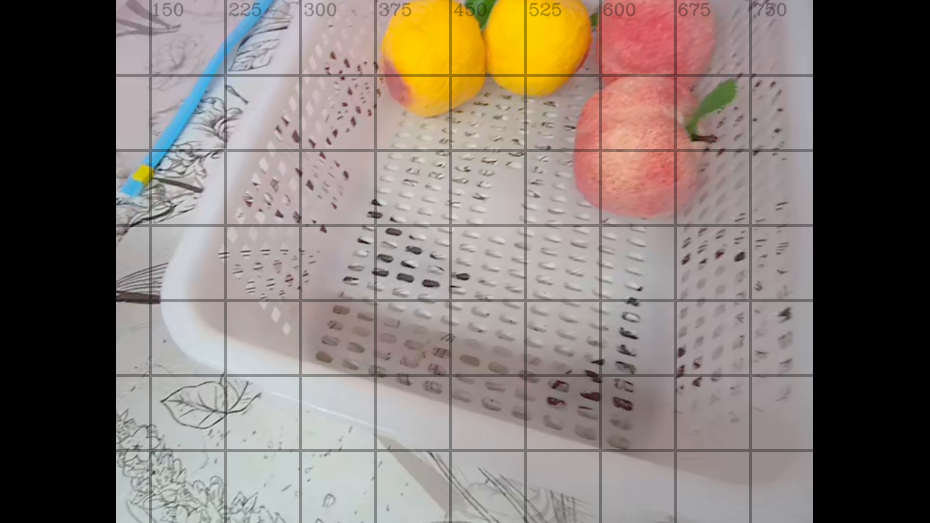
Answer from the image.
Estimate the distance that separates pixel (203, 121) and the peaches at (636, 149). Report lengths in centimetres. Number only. 31.0
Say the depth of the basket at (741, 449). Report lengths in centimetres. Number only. 25.7
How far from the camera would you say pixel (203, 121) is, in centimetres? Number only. 43.3
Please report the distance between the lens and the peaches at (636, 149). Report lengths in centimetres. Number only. 33.8
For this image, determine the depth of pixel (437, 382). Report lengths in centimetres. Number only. 33.4
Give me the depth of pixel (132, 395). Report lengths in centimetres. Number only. 32.5
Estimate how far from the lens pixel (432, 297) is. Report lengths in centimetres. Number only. 36.1
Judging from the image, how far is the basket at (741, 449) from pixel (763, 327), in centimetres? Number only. 5.2
